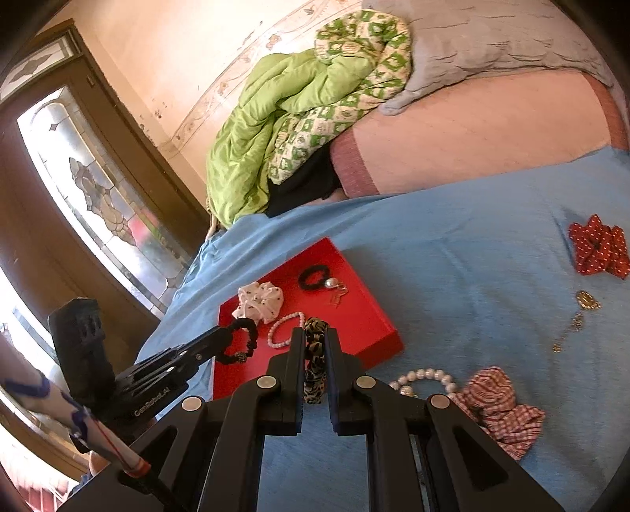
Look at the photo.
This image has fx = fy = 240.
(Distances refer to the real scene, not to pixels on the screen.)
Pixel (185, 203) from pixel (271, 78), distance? About 83.2 cm
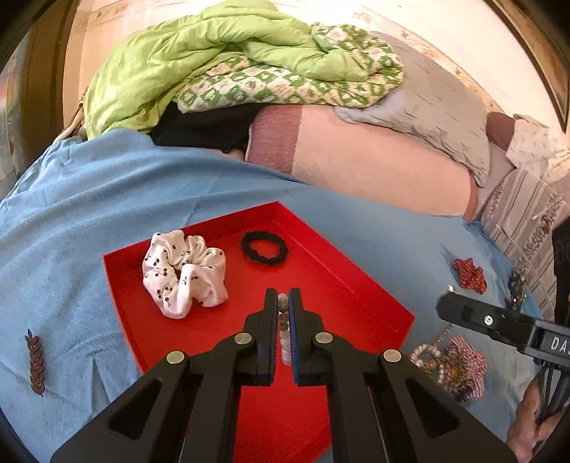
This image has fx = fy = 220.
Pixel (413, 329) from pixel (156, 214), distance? About 37.2 cm
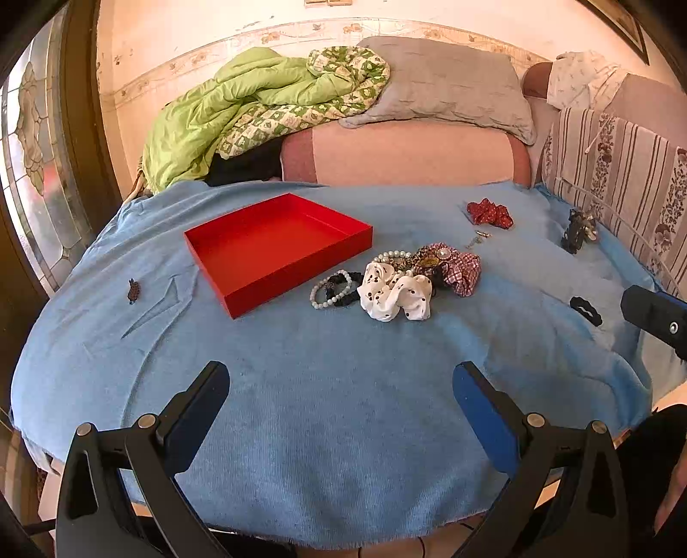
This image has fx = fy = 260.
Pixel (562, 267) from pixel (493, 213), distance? About 17.1 cm
